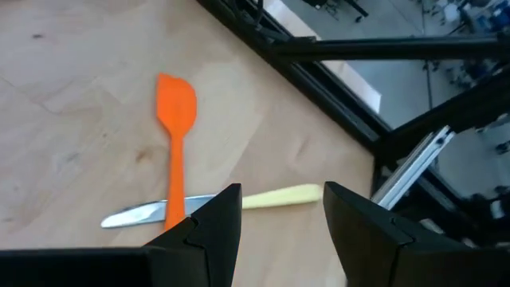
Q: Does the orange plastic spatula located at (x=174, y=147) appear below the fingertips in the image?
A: No
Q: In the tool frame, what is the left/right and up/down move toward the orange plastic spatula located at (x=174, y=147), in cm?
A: Left: 8.5 centimetres; down: 2.5 centimetres
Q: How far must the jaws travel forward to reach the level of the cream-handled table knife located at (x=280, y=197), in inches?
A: Approx. 5.2 inches
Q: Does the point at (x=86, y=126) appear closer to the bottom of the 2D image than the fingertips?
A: No
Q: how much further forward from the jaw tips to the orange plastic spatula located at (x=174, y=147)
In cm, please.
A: Approx. 12.1 centimetres
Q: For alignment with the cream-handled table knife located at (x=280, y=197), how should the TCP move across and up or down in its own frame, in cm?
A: Right: 1.3 centimetres; down: 8.2 centimetres
